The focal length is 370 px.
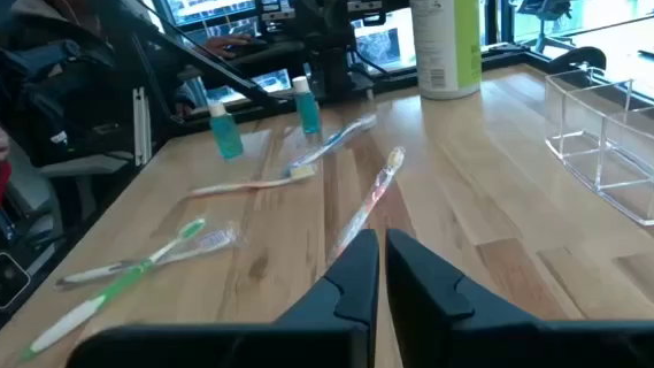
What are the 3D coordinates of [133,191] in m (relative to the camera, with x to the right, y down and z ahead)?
(-0.290, 0.011, 0.576)

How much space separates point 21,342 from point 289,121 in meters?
0.481

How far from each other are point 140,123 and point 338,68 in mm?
378

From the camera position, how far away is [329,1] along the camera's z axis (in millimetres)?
516

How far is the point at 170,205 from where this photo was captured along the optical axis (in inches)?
20.10

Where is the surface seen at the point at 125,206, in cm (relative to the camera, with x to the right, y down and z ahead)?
(-28.2, 3.1, 53.9)

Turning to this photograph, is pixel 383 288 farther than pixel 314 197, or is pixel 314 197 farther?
pixel 314 197

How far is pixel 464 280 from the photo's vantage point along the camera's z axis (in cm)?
6.9

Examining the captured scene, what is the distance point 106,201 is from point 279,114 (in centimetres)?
33.6

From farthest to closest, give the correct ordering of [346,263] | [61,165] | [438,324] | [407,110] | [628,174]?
[61,165], [407,110], [628,174], [346,263], [438,324]

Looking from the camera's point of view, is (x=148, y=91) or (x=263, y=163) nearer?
(x=263, y=163)

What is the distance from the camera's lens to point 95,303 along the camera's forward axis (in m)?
0.358

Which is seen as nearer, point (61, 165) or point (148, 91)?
point (148, 91)

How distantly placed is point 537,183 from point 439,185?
0.099m

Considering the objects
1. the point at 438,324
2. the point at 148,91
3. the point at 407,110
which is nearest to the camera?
the point at 438,324

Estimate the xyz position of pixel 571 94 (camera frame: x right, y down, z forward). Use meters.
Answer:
(0.366, -0.133, 0.525)

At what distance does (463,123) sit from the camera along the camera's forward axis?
1.719ft

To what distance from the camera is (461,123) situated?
526 millimetres

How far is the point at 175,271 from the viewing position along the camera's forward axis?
1.253ft

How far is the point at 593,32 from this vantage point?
10.854 feet

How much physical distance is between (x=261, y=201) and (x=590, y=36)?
4.003 metres

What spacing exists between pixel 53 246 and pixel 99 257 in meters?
0.083

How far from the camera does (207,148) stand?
2.188 ft
